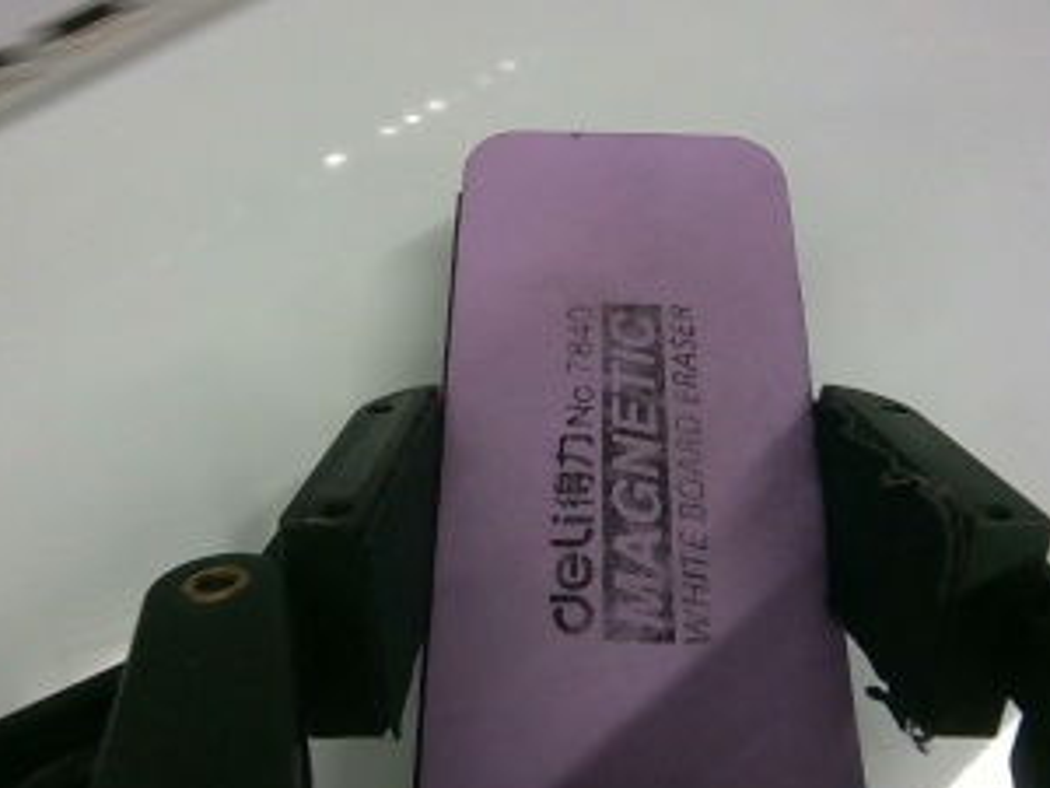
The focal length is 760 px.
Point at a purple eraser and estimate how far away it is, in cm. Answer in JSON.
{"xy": [642, 716], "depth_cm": 7.9}
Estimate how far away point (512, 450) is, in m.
0.091
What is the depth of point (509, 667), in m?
0.081
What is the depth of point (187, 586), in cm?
6.5
